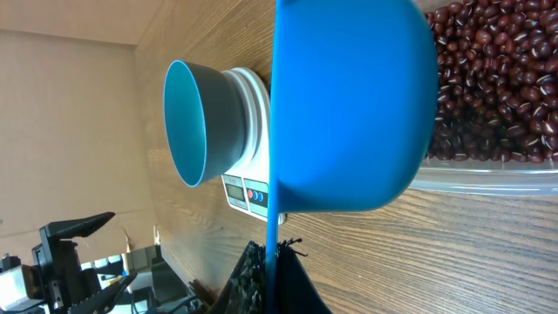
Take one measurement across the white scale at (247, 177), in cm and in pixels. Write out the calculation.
Real span ≈ 21.7 cm
Opposite edges: (244, 212), (247, 69)
Span in pixels = sqrt((247 - 244)^2 + (212 - 69)^2) = 143 px
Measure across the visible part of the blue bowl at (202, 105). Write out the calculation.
Real span ≈ 13.6 cm
Opposite edges: (195, 65), (214, 177)
Span in pixels = sqrt((214 - 195)^2 + (177 - 65)^2) = 114 px
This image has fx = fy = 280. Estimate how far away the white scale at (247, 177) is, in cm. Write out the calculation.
Distance = focal length * real span / span in pixels = 280 * 21.7 / 143 = 42.5 cm
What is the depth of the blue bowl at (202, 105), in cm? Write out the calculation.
Distance = focal length * real span / span in pixels = 280 * 13.6 / 114 = 33.4 cm
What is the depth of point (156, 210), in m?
1.084
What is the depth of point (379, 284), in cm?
27.3
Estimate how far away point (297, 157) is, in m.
0.073
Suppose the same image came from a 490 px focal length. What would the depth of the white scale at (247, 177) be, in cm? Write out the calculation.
Distance = focal length * real span / span in pixels = 490 * 21.7 / 143 = 74.4 cm
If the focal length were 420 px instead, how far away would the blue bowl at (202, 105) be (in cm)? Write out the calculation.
Distance = focal length * real span / span in pixels = 420 * 13.6 / 114 = 50.1 cm
